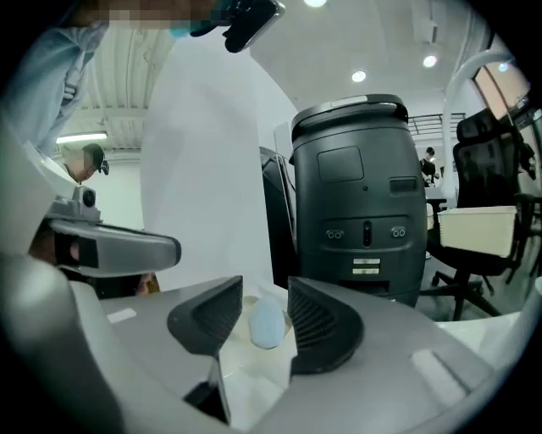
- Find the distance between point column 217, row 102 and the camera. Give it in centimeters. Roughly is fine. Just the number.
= 20
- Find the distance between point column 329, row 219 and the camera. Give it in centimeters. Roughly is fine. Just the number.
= 43
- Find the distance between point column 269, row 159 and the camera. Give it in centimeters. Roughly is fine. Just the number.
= 72
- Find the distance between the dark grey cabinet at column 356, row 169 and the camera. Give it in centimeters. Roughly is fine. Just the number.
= 37
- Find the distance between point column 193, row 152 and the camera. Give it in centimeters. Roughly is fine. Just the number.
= 18
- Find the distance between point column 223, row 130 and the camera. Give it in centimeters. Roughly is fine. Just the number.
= 22
